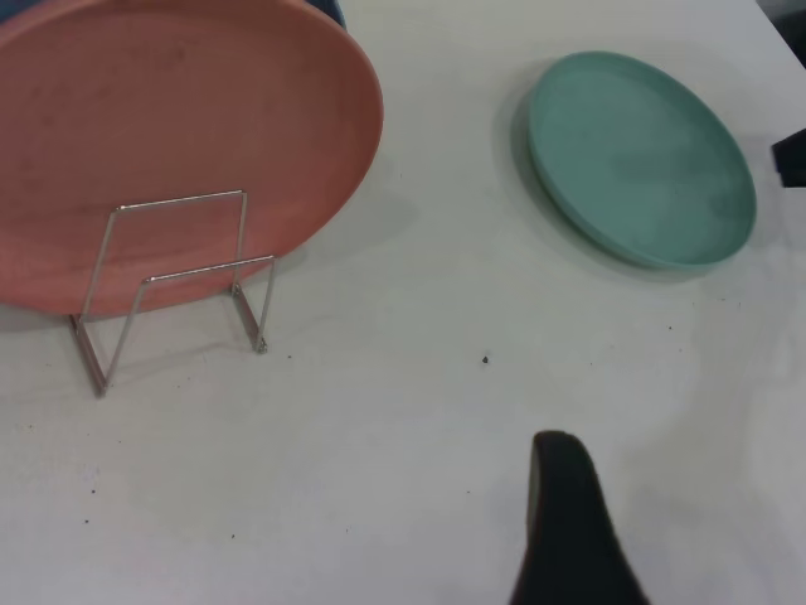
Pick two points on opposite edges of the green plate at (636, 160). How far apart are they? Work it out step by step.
True span ~ 19.4 cm
Edge pixels: (547, 72), (730, 255)
Span in pixels = sqrt((730 - 547)**2 + (255 - 72)**2) = 259 px
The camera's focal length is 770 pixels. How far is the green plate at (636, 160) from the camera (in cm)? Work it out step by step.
Depth = focal length * true span / span in pixels = 770 * 19.4 / 259 = 57.7 cm
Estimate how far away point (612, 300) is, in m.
0.53
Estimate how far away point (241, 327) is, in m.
0.42
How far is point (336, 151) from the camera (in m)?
0.39
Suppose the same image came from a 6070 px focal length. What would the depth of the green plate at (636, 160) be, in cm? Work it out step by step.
Depth = focal length * true span / span in pixels = 6070 * 19.4 / 259 = 454.7 cm
